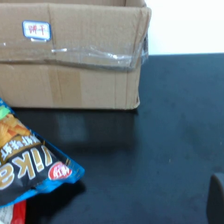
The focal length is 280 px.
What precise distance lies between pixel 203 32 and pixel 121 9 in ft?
1.125

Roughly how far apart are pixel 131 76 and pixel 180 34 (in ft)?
0.876

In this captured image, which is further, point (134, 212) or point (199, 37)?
point (199, 37)

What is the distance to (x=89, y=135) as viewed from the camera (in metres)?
0.476

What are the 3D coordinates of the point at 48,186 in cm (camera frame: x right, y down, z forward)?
(-8.2, 9.6, 36.6)

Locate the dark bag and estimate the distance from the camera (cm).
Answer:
(20, 173), 35.6 cm

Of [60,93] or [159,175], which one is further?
[60,93]

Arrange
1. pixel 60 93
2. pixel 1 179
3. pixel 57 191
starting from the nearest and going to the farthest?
1. pixel 1 179
2. pixel 57 191
3. pixel 60 93

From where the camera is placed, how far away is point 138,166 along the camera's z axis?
427 mm

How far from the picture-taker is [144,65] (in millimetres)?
646

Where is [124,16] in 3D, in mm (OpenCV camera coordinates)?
(17, -132, 393)

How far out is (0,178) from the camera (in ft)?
1.116

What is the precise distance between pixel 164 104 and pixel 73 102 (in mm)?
171

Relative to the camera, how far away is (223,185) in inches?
3.93

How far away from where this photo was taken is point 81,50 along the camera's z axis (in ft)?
1.391

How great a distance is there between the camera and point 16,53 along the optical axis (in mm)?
439

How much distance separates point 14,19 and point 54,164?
8.23 inches

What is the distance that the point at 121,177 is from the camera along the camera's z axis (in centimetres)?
41.1
